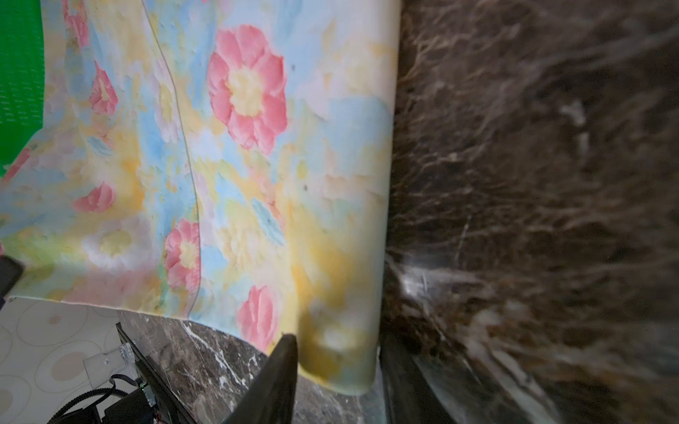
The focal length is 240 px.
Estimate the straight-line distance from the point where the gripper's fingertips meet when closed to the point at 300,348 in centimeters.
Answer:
1.6

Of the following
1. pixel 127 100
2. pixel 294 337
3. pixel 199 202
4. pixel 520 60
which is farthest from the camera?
pixel 127 100

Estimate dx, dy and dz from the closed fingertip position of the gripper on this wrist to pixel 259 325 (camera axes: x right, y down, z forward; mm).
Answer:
(-42, 7, 31)

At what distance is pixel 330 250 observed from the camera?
3.33 inches

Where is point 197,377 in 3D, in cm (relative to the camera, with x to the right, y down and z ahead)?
(-16.6, 18.3, 27.6)

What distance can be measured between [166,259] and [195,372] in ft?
0.567

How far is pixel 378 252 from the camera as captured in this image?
83 millimetres

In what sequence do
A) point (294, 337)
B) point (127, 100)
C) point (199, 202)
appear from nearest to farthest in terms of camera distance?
point (294, 337)
point (199, 202)
point (127, 100)

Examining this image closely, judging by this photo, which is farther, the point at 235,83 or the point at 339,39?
the point at 235,83

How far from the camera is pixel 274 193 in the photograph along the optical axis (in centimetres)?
10.2

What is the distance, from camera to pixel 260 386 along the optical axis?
67 mm

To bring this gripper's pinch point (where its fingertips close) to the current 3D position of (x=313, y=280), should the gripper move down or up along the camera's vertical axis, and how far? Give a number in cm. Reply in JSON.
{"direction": "up", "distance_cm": 2.6}

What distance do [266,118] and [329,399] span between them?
13.9 centimetres

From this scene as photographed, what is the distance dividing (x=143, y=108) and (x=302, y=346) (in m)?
0.194

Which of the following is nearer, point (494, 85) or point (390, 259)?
point (494, 85)

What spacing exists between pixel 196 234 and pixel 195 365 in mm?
198

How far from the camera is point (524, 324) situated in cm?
6.8

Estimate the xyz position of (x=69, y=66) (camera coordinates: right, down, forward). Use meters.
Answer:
(-0.251, -0.125, 0.220)

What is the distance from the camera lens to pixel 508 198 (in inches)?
2.54

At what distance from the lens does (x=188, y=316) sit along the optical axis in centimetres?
16.0

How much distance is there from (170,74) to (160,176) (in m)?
0.072

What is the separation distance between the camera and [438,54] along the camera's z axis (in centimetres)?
6.8

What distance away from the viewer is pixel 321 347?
3.58 inches

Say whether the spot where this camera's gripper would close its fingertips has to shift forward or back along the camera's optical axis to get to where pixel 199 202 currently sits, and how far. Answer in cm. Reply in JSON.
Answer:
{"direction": "forward", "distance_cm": 5.6}

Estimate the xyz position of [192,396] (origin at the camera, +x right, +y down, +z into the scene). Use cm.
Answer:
(-19.1, 22.5, 30.7)

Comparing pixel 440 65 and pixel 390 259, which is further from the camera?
pixel 390 259

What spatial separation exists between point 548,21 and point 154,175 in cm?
22.9
